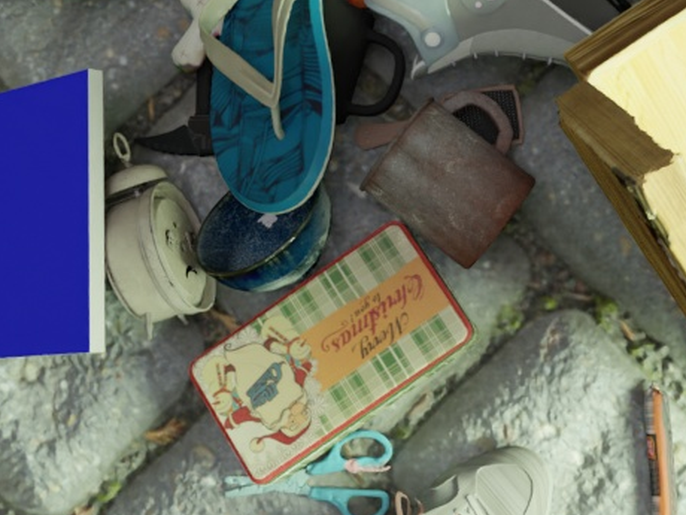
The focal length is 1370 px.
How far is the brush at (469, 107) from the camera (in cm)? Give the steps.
Edges: (356, 120), (523, 120)
Real size across the line of sight: about 13.3 cm
Size in pixels = 523 - 356 = 167 px
Depth = focal length * real size / size in pixels = 1370 * 13.3 / 167 = 109.1 cm
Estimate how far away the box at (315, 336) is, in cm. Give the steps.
Edges: (222, 431), (440, 275)
Real size across the line of sight: about 20.5 cm
Size in pixels = sqrt((440 - 222)^2 + (431 - 275)^2) = 268 px
Depth = focal length * real size / size in pixels = 1370 * 20.5 / 268 = 104.8 cm
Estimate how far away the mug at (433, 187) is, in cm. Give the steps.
Edges: (363, 181), (534, 180)
Real size across the line of sight: about 13.1 cm
Size in pixels = sqrt((534 - 363)^2 + (181 - 180)^2) = 171 px
Depth = focal length * real size / size in pixels = 1370 * 13.1 / 171 = 105.0 cm
